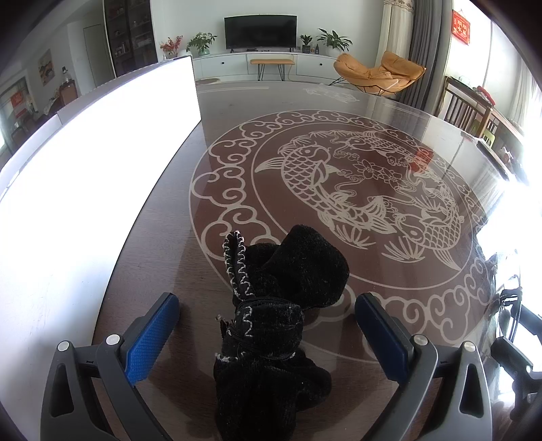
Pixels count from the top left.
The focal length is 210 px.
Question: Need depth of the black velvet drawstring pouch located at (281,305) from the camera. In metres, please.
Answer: 0.077 m

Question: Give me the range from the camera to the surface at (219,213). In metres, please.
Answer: 0.154 m

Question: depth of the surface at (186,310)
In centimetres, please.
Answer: 11.2 cm

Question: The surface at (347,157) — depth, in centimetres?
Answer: 19.9 cm

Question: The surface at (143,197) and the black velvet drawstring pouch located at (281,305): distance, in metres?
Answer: 0.152 m

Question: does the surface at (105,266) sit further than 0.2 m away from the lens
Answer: No

